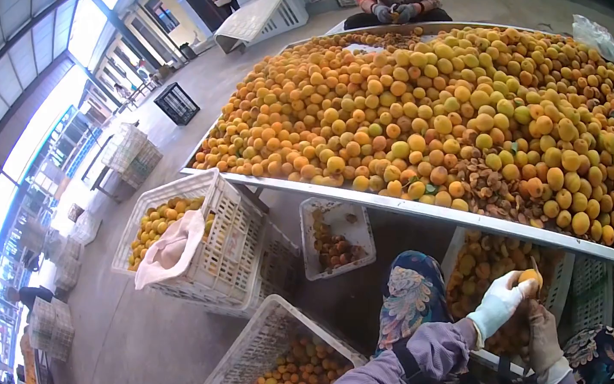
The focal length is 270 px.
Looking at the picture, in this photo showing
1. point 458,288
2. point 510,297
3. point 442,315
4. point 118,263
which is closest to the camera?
point 510,297

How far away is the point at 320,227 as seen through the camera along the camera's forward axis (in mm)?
1105

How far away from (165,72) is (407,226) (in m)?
8.029

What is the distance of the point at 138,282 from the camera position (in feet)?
1.673

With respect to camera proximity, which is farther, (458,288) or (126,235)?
(126,235)

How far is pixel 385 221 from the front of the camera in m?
0.889

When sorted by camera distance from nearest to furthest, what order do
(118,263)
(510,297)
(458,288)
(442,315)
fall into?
(510,297)
(442,315)
(458,288)
(118,263)

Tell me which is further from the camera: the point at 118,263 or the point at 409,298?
the point at 118,263

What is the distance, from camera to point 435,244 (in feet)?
2.623

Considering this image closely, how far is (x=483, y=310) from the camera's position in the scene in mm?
295

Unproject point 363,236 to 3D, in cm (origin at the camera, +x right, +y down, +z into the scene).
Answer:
(21.7, 17.0, 99.4)

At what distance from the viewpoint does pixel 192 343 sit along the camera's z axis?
3.432 ft

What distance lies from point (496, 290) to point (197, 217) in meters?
0.686

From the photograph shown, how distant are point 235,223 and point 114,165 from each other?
2.310 meters

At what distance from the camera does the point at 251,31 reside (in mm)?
3020

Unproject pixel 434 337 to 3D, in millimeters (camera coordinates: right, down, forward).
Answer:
(180, 198, 297)

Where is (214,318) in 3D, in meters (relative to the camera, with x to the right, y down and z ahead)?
(-0.436, 0.581, 1.080)

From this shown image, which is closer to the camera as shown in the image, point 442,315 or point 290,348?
point 442,315

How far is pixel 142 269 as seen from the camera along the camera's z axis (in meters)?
0.547

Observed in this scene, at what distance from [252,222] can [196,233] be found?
265 millimetres

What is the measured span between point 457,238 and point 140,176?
2.877 meters

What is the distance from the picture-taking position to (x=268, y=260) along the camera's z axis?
0.895m

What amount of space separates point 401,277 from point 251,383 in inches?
29.57
